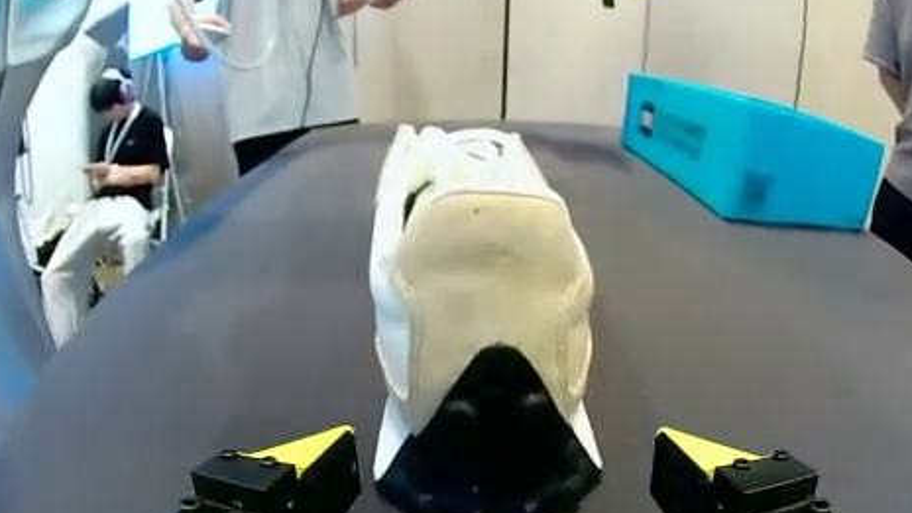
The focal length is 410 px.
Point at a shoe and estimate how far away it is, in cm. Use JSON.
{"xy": [482, 268], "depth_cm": 10.3}
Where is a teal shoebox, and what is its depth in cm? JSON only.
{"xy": [765, 164], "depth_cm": 39.4}
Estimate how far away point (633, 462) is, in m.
0.17
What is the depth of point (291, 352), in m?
0.22
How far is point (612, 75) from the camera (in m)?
1.66
